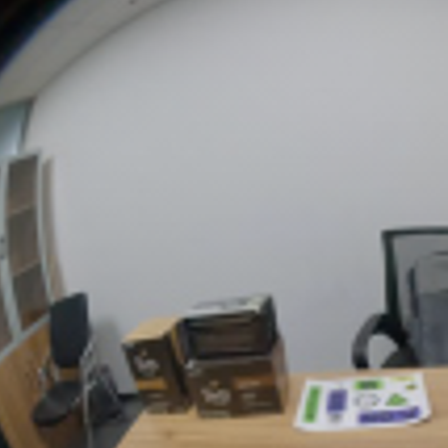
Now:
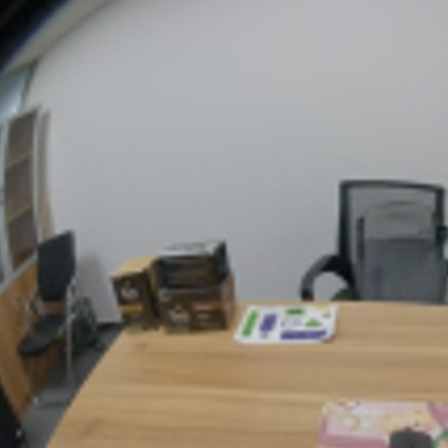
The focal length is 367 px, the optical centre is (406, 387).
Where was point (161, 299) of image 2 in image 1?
[190, 373]
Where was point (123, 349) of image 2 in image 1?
[143, 437]
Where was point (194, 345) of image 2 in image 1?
[240, 434]
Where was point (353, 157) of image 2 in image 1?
[388, 206]
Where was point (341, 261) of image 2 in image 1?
[391, 320]
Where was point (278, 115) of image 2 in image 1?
[302, 163]
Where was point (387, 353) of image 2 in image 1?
out of view
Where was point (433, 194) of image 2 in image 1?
out of view
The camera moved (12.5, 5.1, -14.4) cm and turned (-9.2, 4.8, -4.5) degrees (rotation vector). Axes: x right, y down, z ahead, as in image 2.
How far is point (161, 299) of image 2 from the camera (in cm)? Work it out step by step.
Same point in image 1: (190, 373)
Lens distortion: too large to triangulate
Depth by eye ≈ 58.8 cm
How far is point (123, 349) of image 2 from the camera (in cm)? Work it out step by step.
Same point in image 1: (143, 437)
Lens distortion: too large to triangulate
Depth by eye ≈ 59.3 cm
